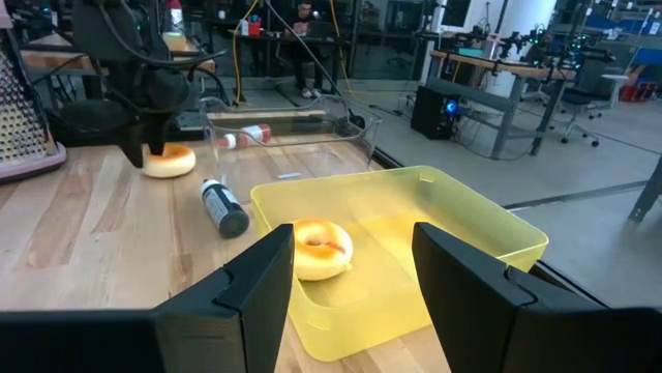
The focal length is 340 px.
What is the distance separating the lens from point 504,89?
315.4cm

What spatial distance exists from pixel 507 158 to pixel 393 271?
10.791 ft

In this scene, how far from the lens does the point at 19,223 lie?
14.63 inches

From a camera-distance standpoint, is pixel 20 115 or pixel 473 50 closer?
pixel 20 115

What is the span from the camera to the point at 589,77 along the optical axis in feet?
10.630

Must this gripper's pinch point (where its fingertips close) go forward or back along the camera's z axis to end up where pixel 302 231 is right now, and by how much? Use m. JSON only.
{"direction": "forward", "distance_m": 0.253}

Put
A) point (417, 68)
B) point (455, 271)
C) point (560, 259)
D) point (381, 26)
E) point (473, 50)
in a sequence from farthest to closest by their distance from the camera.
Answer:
1. point (417, 68)
2. point (381, 26)
3. point (473, 50)
4. point (560, 259)
5. point (455, 271)

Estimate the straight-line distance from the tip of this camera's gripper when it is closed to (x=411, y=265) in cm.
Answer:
28.4

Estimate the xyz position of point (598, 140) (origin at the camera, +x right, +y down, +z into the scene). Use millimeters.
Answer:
(3043, -494, 3777)

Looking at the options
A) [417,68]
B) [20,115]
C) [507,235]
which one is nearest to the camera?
[507,235]

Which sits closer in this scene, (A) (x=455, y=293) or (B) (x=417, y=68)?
(A) (x=455, y=293)

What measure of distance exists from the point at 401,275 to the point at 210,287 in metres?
0.317

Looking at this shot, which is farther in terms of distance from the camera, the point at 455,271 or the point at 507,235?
the point at 507,235

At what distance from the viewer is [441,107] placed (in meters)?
3.258

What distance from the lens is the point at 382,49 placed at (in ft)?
15.782

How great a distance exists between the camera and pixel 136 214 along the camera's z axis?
1.343 feet

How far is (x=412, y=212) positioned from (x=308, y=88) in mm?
4197

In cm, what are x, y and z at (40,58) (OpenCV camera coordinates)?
(-114.1, -49.5, 131.6)

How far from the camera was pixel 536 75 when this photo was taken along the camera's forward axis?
276.0 centimetres

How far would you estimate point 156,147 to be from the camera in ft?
1.590

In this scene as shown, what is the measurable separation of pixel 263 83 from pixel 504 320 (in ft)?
15.195

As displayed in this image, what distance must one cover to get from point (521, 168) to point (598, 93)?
1.246 metres

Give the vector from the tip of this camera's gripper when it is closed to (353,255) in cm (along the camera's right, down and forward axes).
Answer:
(1.5, 6.1, 26.9)

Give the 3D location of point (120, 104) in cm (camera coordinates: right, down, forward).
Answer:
(-25.2, -9.6, 40.2)

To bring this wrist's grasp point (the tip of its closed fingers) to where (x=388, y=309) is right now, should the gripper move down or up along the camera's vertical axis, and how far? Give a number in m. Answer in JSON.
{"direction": "down", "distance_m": 0.075}

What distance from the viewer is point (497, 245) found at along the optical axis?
0.389m

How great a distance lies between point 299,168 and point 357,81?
4.591 metres
